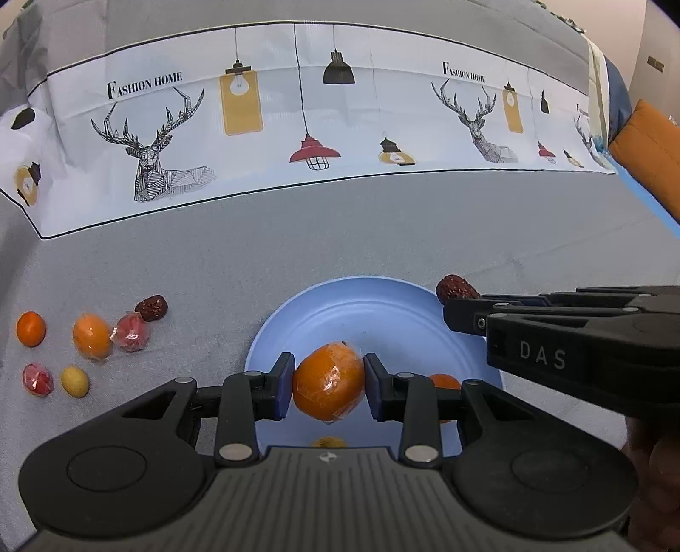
Were the small orange @ x=90, y=330 and the orange fruit @ x=329, y=378 swapped, would the camera then see the small orange @ x=90, y=330 to the left or right of the orange fruit @ x=329, y=378?
Answer: right
Once the image is turned upside down by a half-turn rotation, is the orange fruit @ x=329, y=378 on the right or left of the small orange @ x=90, y=330?
Answer: left
Does the orange fruit @ x=329, y=378 miss out on being the more distant of it and the small orange @ x=90, y=330 from the lens?
Answer: yes
